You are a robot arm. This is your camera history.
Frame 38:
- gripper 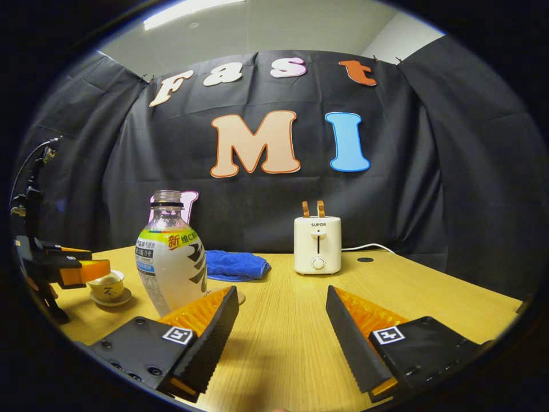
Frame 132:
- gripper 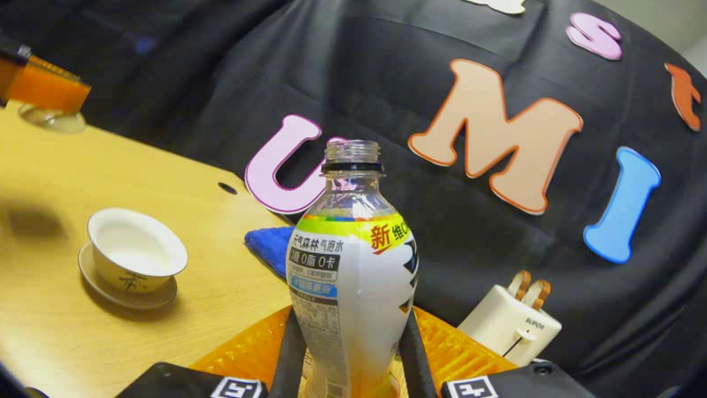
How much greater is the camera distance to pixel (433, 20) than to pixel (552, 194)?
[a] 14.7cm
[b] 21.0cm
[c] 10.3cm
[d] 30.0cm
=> a
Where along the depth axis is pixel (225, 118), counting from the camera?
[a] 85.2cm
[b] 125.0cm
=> a
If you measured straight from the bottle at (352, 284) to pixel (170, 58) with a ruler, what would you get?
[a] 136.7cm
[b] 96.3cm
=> b
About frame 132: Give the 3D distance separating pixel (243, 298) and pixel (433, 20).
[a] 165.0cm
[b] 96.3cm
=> b
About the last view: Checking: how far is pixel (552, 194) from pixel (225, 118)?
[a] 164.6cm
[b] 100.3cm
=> b
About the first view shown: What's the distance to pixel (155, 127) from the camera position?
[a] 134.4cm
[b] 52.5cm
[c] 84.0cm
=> c
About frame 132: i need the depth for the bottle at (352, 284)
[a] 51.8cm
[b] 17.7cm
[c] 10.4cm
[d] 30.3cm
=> c
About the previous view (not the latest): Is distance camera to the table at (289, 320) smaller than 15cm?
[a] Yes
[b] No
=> b
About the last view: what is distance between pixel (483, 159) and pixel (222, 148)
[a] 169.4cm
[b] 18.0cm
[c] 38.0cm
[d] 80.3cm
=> d
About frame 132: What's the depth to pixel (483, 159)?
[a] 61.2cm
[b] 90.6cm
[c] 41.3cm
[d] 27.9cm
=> a
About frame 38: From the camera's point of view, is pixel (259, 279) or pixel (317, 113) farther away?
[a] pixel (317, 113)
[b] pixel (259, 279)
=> a
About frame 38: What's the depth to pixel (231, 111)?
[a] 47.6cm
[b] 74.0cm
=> b
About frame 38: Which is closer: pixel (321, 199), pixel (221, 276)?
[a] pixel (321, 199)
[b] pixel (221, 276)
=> b
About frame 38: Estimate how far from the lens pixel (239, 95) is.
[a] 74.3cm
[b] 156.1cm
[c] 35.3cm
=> a
